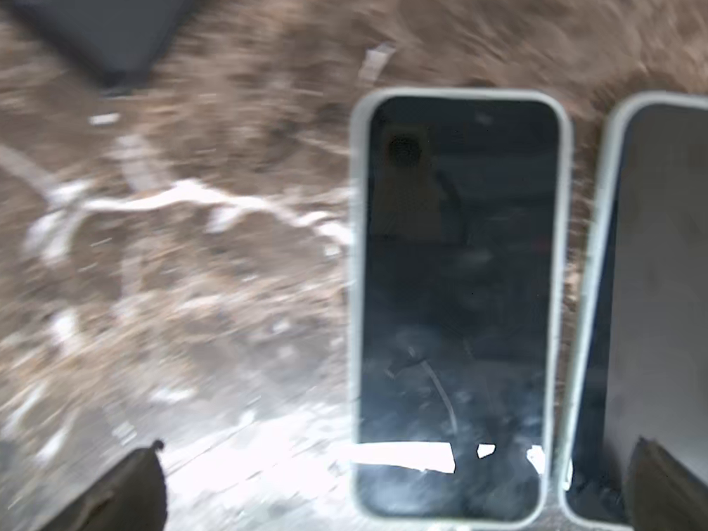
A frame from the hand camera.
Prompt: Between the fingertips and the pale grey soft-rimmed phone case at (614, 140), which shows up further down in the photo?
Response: the fingertips

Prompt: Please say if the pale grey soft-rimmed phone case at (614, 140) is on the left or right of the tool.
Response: right

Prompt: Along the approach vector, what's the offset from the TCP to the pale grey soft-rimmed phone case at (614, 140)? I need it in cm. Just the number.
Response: 9.2

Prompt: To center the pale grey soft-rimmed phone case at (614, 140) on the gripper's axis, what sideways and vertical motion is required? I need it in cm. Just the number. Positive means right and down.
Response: 7.7, -3.2

